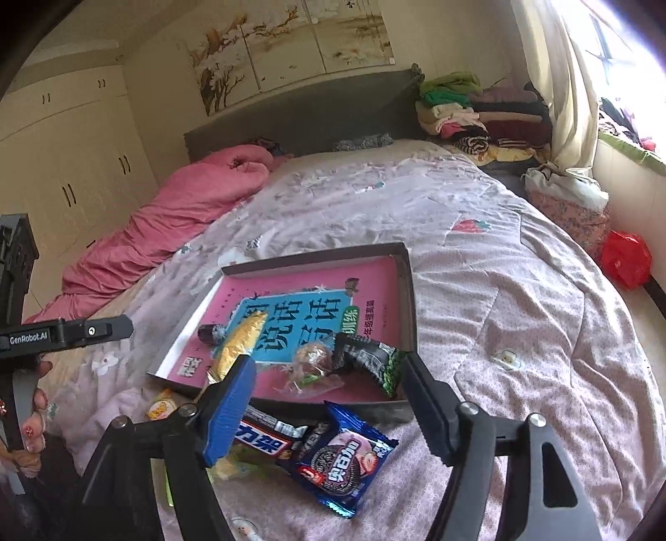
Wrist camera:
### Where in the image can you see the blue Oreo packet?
column 343, row 462

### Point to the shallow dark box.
column 410, row 291

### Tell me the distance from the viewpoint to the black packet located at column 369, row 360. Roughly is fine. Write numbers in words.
twenty centimetres

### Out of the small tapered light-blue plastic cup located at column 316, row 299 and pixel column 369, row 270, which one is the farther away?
no small tapered light-blue plastic cup in this image

